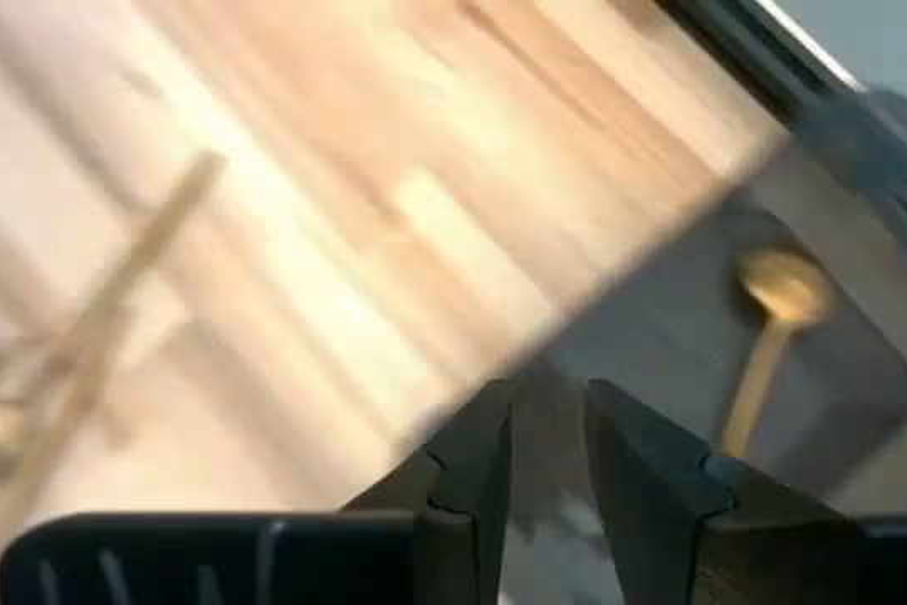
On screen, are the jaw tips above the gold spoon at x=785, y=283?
no
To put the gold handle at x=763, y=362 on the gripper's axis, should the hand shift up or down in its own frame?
down
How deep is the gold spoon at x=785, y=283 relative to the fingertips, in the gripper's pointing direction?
11.5 cm
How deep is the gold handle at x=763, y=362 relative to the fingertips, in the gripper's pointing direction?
11.2 cm
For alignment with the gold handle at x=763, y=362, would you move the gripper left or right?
right
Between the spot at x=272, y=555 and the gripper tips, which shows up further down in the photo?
the spot at x=272, y=555
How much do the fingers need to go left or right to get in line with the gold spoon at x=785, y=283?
right by 10.4 cm
